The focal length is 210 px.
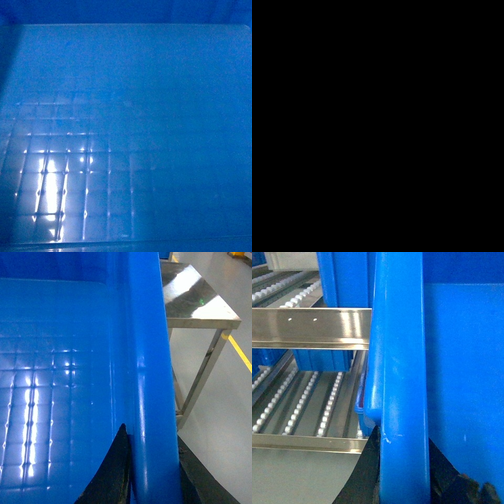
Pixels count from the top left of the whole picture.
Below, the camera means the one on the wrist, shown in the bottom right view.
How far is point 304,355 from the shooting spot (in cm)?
117.0

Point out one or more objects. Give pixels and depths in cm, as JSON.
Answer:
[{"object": "roller shelf", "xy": [302, 404], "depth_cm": 103.6}]

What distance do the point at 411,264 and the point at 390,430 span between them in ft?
0.222

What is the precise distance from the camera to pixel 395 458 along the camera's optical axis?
0.067 m

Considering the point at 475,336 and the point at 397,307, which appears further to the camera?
the point at 475,336

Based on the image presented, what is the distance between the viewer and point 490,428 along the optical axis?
222mm

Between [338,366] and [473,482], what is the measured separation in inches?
46.88

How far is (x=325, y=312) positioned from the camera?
1.398ft

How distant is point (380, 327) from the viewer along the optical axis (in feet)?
0.260

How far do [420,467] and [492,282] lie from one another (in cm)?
29.0

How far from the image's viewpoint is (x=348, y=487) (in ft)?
0.205

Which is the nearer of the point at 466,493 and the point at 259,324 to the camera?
the point at 466,493

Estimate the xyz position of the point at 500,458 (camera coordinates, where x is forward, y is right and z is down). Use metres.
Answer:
(0.209, 0.121, 0.080)

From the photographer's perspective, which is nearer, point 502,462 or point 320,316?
point 502,462

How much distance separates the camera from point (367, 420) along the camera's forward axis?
7.9cm

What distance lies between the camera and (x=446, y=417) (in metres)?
0.222

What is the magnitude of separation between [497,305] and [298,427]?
0.922m

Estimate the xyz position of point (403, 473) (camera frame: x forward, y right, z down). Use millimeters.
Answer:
(66, 8, 30)
